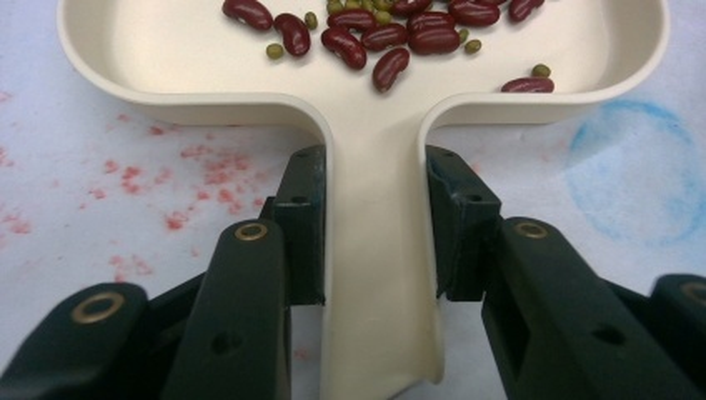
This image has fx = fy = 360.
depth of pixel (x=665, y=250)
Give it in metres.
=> approx. 0.109 metres
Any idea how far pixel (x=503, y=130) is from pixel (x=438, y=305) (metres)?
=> approx. 0.063 metres
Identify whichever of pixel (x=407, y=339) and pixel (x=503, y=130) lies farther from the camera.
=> pixel (x=503, y=130)
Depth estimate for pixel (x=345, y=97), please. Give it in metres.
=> approx. 0.108 metres
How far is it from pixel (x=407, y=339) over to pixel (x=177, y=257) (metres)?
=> approx. 0.070 metres
